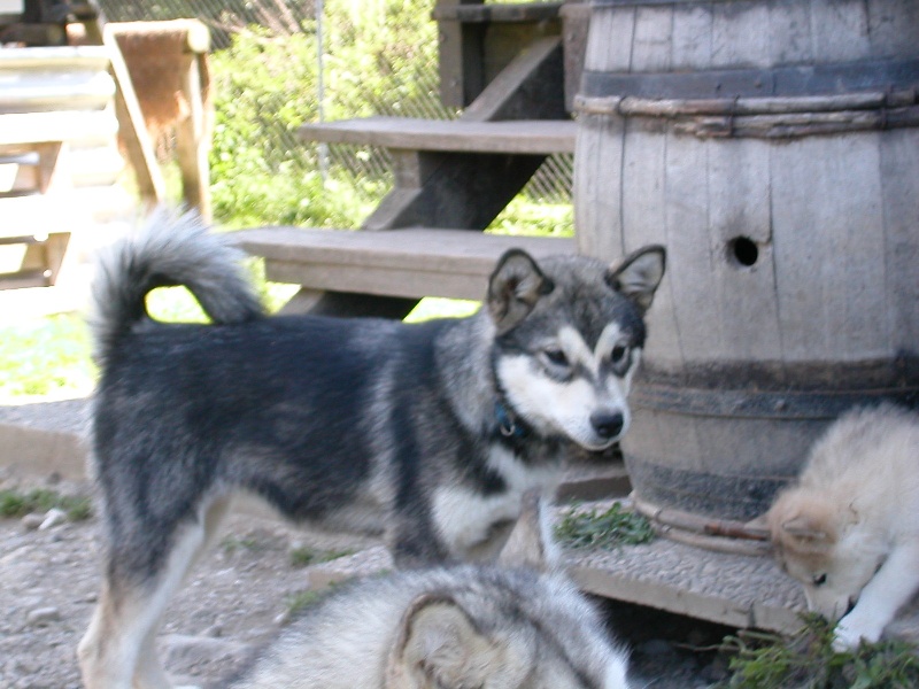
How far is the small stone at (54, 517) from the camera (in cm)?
617.2
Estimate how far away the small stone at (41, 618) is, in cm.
516.4
